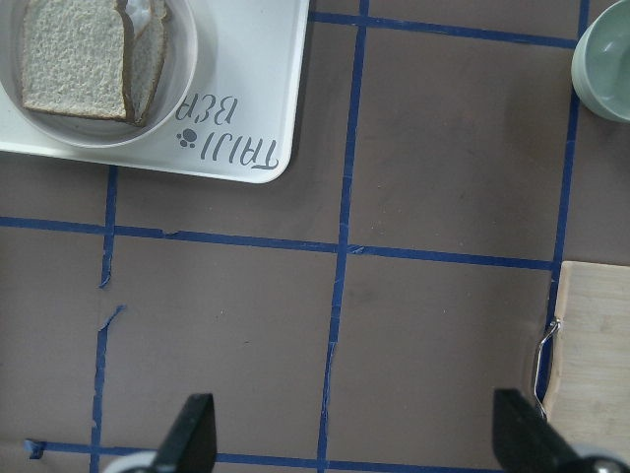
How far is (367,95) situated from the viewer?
1.572ft

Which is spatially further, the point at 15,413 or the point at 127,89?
the point at 15,413

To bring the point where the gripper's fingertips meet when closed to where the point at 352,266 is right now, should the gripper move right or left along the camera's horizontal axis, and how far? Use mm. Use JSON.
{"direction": "right", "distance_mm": 27}

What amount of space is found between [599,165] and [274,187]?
0.35m

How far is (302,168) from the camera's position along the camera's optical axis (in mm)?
481

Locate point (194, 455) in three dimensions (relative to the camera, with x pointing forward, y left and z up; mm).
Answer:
(122, 33, -58)

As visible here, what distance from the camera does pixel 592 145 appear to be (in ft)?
1.61

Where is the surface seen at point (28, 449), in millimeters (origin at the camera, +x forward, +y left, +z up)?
(484, 308, -227)

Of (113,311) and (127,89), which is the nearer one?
(127,89)

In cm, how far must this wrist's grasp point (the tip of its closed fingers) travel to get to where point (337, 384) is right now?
35.4

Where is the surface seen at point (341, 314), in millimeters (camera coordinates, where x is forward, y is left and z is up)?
(494, -26, -84)

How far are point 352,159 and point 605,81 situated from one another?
0.906 feet

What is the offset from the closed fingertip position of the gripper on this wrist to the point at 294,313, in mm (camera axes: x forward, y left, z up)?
(331, 36, -25)

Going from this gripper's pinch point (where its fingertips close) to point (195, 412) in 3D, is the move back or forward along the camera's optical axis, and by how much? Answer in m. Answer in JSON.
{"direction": "back", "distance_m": 0.028}

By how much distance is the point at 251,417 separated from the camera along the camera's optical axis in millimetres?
496

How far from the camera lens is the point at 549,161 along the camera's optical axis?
49.2 cm

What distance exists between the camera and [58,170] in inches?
18.59

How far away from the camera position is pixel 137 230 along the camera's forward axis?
0.48 meters

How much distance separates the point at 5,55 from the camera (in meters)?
0.44

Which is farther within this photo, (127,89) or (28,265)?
(28,265)

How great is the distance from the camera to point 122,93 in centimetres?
42.5

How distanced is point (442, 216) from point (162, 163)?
299 millimetres

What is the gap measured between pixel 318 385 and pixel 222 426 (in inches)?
4.40

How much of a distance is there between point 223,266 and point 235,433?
0.597 feet

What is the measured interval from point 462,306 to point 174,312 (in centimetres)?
30.8
